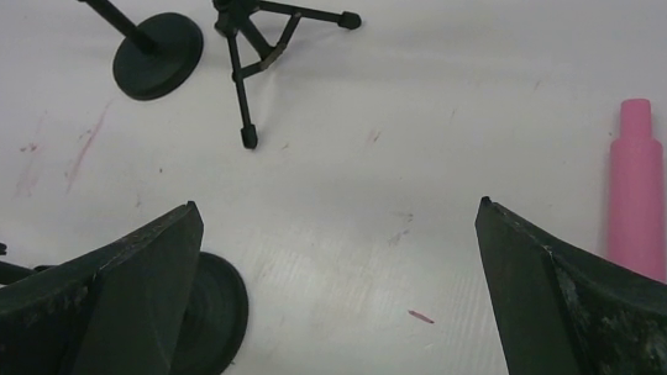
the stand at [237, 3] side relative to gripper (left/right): Left.
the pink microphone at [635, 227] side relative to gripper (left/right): Right.
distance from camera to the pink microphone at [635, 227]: 30 cm.
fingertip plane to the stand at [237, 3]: 27 cm.
